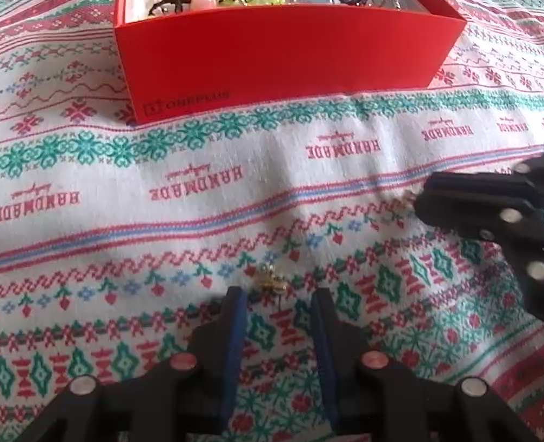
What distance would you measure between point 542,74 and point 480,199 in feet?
0.871

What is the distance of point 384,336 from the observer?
0.111m

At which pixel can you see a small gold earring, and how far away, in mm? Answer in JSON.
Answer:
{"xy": [271, 280], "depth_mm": 122}

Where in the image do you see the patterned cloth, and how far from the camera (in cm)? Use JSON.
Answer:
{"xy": [74, 178], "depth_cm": 11.6}

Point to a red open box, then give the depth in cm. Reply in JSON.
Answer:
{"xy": [284, 44], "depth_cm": 12.6}

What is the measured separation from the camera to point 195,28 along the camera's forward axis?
106 mm

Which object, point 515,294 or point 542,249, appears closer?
point 542,249

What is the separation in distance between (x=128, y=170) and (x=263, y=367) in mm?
95

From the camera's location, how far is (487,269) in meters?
0.131

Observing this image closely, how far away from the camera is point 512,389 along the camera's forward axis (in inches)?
4.07

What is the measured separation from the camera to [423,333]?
0.110 metres

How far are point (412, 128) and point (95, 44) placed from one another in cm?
18.6

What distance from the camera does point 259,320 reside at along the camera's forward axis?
0.375ft

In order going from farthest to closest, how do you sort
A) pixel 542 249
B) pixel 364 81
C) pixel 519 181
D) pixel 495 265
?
1. pixel 364 81
2. pixel 495 265
3. pixel 519 181
4. pixel 542 249

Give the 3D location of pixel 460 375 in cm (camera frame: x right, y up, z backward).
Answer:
(7.3, -6.0, -10.4)

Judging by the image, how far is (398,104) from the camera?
168 mm

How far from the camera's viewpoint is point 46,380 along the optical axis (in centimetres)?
8.8

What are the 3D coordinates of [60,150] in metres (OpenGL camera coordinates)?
(-0.089, 0.029, -0.118)

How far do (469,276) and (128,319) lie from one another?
143mm

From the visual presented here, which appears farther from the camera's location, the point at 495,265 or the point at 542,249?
the point at 495,265
